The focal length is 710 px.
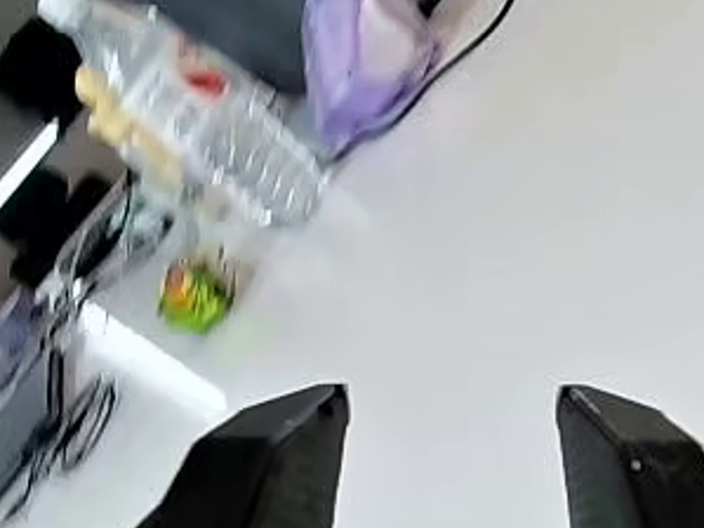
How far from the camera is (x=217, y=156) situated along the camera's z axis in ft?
1.866

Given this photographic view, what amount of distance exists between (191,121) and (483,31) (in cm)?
24.8

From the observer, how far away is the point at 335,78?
0.623m

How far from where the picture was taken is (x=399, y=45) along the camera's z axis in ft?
1.913

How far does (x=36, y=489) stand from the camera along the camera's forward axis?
733mm

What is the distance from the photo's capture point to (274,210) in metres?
0.587

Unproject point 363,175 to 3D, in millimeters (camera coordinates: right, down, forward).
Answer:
(12, -72, 615)

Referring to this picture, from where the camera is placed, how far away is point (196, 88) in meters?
0.556

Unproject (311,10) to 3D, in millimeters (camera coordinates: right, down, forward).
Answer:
(-29, -209, 655)

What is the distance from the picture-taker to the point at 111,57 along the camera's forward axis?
21.98 inches

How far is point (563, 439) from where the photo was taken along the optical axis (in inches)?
3.73

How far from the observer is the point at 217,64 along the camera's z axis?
1.872 ft

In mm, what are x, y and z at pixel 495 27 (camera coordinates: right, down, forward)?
(120, -192, 610)
